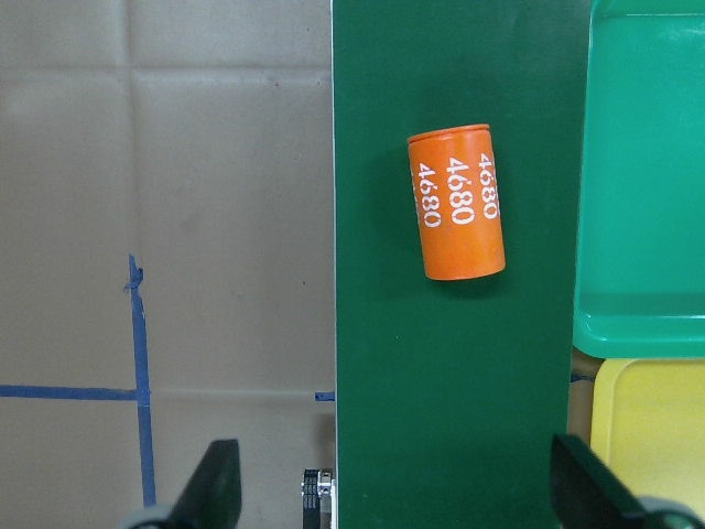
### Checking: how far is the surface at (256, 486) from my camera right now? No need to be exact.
Depth: 41 centimeters.

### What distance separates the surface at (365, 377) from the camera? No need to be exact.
Estimated at 32 centimeters.

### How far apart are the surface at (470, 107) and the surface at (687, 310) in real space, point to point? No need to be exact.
It's about 24 centimeters.

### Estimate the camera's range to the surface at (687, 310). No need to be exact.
About 38 centimeters.

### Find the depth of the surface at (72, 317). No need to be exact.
I'd say 40 centimeters.

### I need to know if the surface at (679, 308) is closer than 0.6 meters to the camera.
yes

